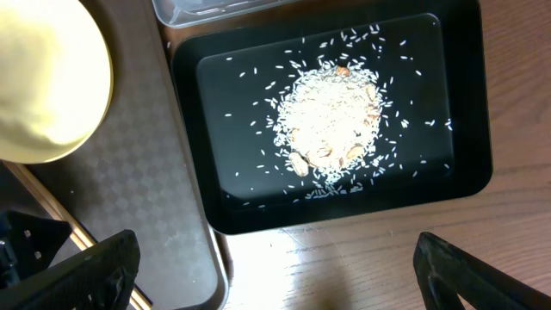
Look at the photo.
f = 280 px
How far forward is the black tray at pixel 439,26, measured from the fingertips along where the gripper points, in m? The black tray at pixel 439,26: 0.228 metres.
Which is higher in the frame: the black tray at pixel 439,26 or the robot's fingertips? The black tray at pixel 439,26 is higher in the frame.
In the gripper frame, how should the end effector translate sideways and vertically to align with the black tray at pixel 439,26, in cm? Shift 16.2 centimetres to the right and 7.2 centimetres up.
